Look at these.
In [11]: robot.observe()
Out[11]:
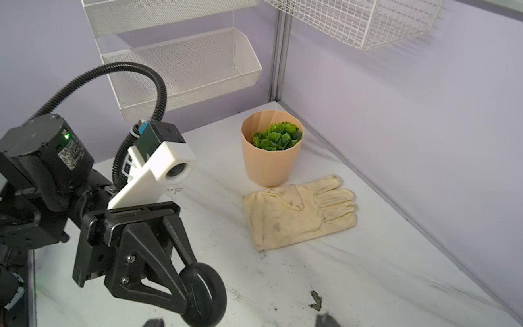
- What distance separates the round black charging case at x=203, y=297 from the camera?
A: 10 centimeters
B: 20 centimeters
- B
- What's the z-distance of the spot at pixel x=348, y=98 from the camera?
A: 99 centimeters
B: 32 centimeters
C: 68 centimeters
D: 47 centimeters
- C
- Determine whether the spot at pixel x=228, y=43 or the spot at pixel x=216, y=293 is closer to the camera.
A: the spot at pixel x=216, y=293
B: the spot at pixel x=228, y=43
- A
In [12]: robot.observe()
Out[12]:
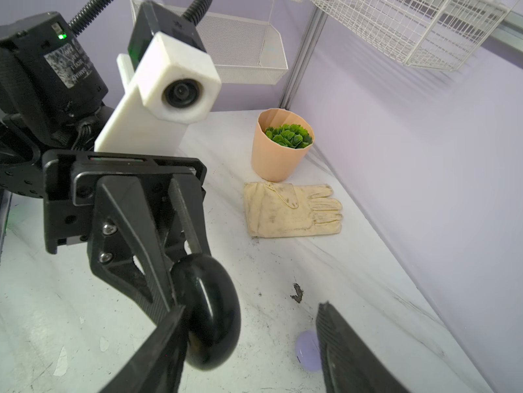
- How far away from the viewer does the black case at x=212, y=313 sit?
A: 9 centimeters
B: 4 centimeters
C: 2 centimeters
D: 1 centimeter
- A
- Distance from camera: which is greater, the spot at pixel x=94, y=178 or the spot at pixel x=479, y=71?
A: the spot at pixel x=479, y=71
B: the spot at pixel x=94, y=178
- A
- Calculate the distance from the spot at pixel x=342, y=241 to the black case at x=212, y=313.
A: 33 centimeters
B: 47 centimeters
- B
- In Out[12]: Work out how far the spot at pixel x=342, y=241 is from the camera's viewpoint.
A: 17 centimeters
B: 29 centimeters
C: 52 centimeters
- C
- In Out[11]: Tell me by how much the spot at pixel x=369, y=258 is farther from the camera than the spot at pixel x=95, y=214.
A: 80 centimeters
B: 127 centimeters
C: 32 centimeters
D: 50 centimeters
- C
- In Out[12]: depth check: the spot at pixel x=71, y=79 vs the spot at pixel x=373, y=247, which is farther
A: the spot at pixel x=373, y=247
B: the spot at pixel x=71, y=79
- A
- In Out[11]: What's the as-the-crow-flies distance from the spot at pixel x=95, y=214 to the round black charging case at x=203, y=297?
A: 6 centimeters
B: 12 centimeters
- B
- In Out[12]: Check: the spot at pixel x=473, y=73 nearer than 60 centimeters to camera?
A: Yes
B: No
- A
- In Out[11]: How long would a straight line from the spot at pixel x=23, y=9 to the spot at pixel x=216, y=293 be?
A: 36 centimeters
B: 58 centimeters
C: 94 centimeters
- B
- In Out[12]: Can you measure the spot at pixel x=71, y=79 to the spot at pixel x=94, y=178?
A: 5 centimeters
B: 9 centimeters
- B
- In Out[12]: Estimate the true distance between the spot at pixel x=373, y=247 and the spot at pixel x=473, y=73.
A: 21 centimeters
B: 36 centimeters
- B
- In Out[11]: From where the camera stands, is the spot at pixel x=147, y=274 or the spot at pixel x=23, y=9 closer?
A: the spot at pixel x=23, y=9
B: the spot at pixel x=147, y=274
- B
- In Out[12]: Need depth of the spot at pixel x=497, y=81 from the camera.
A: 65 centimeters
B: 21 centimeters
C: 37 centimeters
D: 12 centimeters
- C
